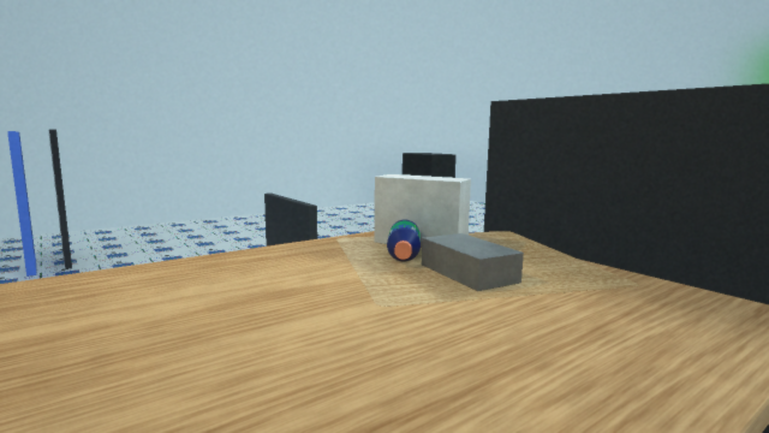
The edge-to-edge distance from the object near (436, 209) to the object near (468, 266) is 4 centimetres.
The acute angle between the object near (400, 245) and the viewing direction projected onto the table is 4 degrees.
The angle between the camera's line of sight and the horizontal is 10 degrees.
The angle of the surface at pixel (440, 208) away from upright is 0 degrees.
